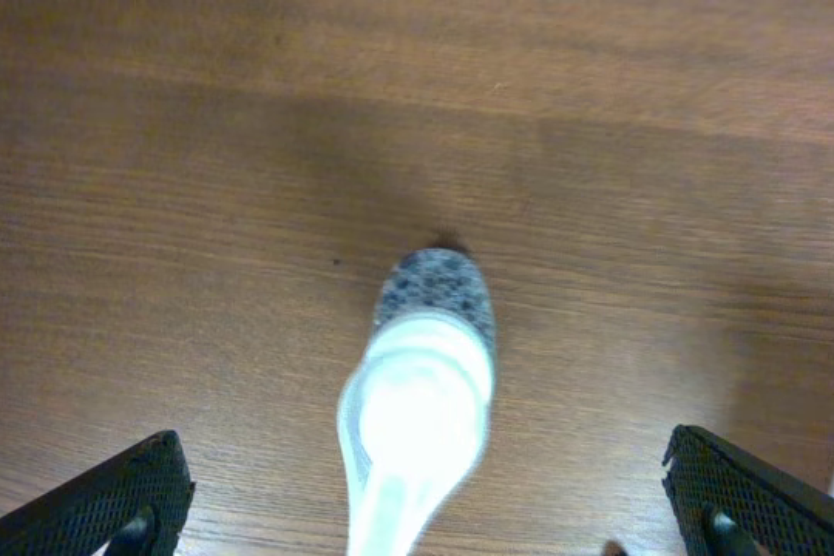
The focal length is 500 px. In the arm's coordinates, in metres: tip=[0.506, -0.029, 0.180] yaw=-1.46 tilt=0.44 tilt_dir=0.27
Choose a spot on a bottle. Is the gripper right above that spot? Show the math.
Bottle: at (413, 416)
Where the gripper would land: (437, 421)
Offset right in the picture ~ -0.006 m
Offset up in the picture ~ 0.002 m
Picture right, in the arm's axes = (cos(yaw), sin(yaw)) = (cos(-1.46), sin(-1.46)) = (0.111, -0.994)
Picture up, in the arm's axes = (-sin(yaw), cos(yaw)) = (0.994, 0.111)
Move = offset right * picture right + offset up * picture up = -0.006 * (0.111, -0.994) + 0.002 * (0.994, 0.111) = (0.001, 0.006) m
New position = tip + move = (0.506, -0.029) + (0.001, 0.006) = (0.507, -0.023) m
Length of the move = sqrt(0.001**2 + 0.006**2) = 0.006 m
Lined up (within 0.02 m)? 0.006 < 0.02, so yes
